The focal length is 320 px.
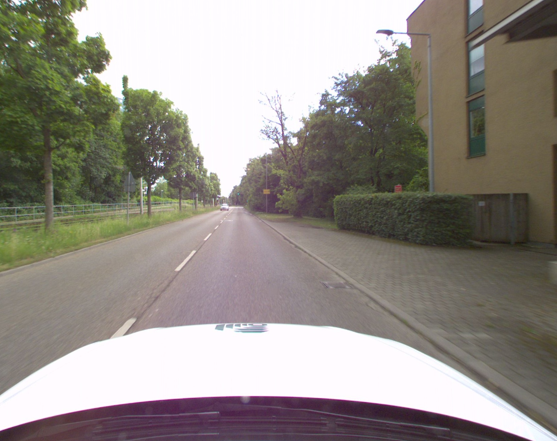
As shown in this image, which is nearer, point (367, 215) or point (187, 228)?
point (367, 215)

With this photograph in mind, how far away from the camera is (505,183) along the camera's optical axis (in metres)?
14.2

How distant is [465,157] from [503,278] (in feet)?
36.7

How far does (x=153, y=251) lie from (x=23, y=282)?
426 centimetres

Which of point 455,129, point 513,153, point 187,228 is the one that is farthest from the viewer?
point 187,228

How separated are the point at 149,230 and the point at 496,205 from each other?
1581 cm

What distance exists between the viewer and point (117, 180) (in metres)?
44.1

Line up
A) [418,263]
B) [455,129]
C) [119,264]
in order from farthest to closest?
1. [455,129]
2. [418,263]
3. [119,264]

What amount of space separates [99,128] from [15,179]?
23.2 m

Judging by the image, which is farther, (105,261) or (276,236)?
(276,236)

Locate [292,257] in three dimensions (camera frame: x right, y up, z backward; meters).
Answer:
(0.33, -1.02, -9.09)

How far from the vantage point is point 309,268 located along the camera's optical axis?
7.64 metres

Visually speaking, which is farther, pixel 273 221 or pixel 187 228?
pixel 273 221

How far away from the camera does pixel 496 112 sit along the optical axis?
47.2 ft

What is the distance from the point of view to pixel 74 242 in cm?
1025

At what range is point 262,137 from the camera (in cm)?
2938

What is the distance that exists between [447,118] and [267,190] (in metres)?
26.5

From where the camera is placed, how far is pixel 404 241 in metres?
12.7

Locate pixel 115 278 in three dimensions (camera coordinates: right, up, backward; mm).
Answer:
(-3423, -1185, -6312)

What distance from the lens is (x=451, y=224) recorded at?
38.3 ft

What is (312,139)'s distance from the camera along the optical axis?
2700 cm

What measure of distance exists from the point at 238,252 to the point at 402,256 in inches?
182

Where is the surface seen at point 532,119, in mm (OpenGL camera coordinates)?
(9085, 3651, -12781)
